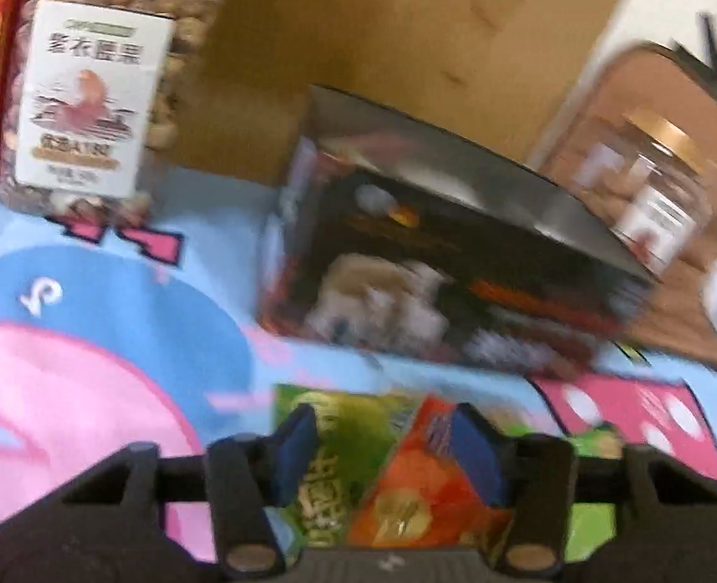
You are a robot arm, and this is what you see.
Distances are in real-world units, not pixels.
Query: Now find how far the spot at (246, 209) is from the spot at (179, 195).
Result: Estimated: 41 mm.
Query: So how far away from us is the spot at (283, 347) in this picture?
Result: 196 mm from the camera.
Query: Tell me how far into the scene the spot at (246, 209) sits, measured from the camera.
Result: The depth is 267 mm.
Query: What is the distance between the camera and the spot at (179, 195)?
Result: 251 mm from the camera.
